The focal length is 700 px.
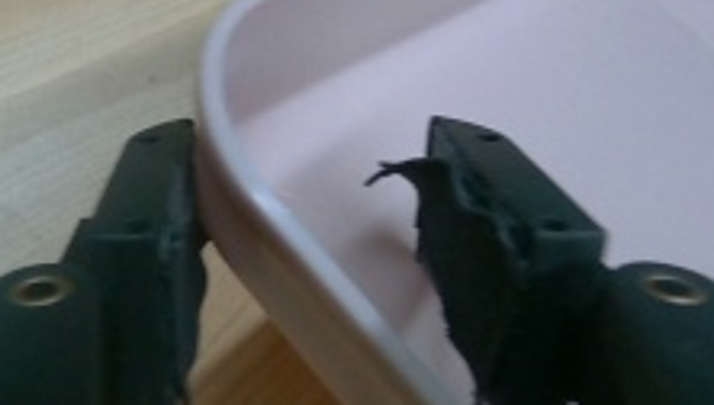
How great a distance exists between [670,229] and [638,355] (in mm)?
139

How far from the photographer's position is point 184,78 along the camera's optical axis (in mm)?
207

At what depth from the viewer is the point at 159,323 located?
0.254 ft

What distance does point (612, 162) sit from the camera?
0.202 meters

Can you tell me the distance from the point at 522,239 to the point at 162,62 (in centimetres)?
15.1

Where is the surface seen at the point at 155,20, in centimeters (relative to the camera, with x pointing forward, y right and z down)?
(21.0, -6.3, -5.7)

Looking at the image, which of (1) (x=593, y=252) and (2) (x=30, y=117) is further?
(2) (x=30, y=117)

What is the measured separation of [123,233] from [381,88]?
112 millimetres

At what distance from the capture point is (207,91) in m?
0.097

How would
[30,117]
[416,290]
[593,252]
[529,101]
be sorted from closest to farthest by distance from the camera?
[593,252] < [416,290] < [30,117] < [529,101]

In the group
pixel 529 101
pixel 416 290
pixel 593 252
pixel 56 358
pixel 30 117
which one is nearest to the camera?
pixel 56 358

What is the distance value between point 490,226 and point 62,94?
0.139 m

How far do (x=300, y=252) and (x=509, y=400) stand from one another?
3.1 centimetres

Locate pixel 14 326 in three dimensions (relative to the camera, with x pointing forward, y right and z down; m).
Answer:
(0.064, -0.033, 0.012)

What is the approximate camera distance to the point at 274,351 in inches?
7.30

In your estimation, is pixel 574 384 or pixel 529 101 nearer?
pixel 574 384

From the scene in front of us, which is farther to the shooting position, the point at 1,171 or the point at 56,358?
the point at 1,171

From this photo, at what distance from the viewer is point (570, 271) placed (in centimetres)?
8.3

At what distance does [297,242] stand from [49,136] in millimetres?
116

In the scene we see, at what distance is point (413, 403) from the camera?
8.7 cm

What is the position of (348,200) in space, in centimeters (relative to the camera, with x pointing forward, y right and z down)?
(15.7, -0.2, 0.0)

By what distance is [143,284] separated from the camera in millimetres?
76

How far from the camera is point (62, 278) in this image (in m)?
0.071
